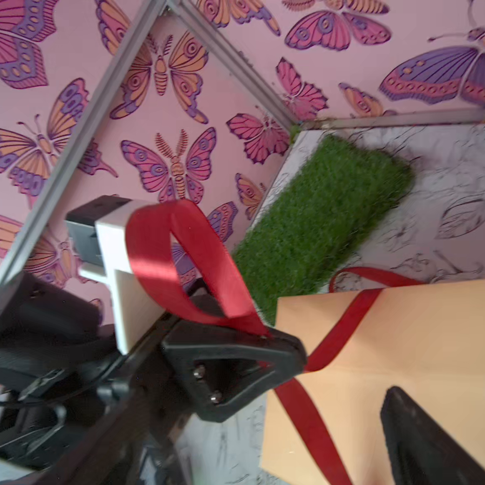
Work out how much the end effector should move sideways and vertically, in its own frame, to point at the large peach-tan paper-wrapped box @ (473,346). Right: 5.6 in; down: 2.2 in
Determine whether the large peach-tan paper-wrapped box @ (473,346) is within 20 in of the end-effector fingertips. Yes
